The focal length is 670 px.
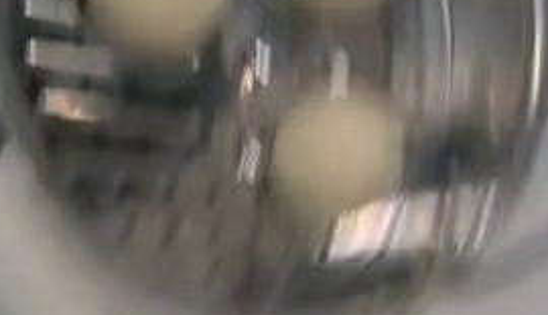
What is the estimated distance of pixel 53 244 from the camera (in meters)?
0.282

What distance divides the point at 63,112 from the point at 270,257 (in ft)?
0.430

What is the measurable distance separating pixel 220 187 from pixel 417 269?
0.113m

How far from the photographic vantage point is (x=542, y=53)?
0.382 m

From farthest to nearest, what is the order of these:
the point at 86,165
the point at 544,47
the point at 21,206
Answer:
the point at 544,47
the point at 86,165
the point at 21,206

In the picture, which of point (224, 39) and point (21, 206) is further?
point (224, 39)

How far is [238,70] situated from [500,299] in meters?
0.436

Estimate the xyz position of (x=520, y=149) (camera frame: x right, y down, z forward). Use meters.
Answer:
(0.128, -0.003, 0.375)

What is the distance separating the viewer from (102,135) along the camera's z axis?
0.335 meters

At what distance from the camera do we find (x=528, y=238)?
2.292 feet

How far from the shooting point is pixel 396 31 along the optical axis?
1.386 feet

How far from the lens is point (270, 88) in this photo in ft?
1.260

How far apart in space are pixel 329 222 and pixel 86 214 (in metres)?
0.132

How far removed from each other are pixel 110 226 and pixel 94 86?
2.95 inches

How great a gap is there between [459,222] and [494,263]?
331 millimetres

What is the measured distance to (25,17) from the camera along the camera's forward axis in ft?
1.043

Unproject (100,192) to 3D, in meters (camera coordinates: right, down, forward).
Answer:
(-0.088, 0.017, 0.328)

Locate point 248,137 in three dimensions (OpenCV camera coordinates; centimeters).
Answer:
(-1.5, -1.1, 37.6)

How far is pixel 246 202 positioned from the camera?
37.1cm

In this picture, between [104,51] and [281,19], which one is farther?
[281,19]

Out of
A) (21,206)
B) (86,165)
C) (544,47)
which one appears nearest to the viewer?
(21,206)

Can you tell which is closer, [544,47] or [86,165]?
[86,165]

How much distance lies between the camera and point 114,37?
0.341m
